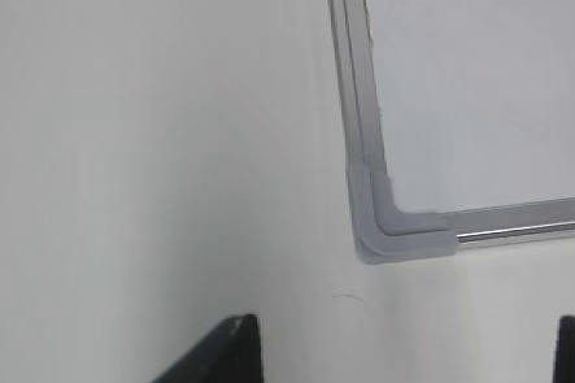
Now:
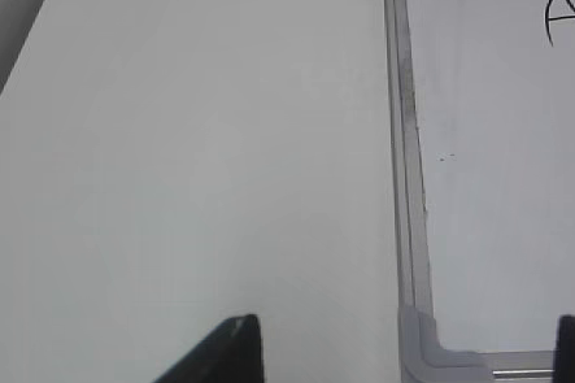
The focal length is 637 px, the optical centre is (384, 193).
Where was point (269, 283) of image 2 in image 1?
[189, 145]
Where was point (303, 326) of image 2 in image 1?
[237, 195]
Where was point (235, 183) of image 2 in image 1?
[127, 15]
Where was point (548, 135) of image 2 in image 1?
out of view
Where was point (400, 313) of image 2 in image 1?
[349, 172]
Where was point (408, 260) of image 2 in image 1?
[353, 105]
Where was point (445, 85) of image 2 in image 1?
out of view
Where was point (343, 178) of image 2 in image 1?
[264, 0]
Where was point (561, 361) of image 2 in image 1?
on the gripper
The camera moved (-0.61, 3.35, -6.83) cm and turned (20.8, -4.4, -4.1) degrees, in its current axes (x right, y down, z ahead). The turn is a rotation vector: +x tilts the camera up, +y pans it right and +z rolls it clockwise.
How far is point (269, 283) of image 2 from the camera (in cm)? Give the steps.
Match in image 1: (189, 145)
Lens distortion: small
Without the rotation = (189, 145) rotated by (-20.8, 4.4, 4.1) degrees = (231, 367)
Shift in y = 367 - 283 = 84 px
Pixels from centre = 367 - 193 = 174 px
Depth = (focal length * move down - pixels from centre * move ahead) / shift = (637 * 3.35 - 174 * (-6.83)) / 84 = (2133.95 - (-1188.42)) / 84 = 3322.37 / 84 = 39.6 cm
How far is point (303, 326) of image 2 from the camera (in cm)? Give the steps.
Match in image 1: (237, 195)
Lens distortion: small
Without the rotation = (237, 195) rotated by (-20.8, 4.4, 4.1) degrees = (272, 425)
Shift in y = 425 - 326 = 99 px
Pixels from centre = 425 - 193 = 232 px
Depth = (focal length * move down - pixels from centre * move ahead) / shift = (637 * 3.35 - 232 * (-6.83)) / 99 = (2133.95 - (-1584.56)) / 99 = 3718.51 / 99 = 37.6 cm
